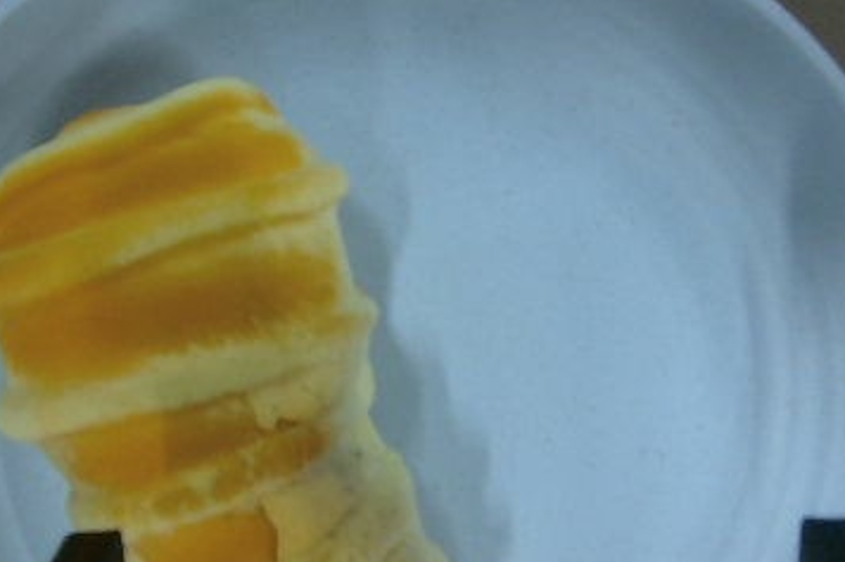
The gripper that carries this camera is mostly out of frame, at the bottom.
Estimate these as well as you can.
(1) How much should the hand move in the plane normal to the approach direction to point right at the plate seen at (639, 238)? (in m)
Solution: Move the gripper 0.039 meters right and 0.035 meters up.
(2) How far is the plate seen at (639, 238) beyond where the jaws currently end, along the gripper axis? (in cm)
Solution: 5.6 centimeters or so.
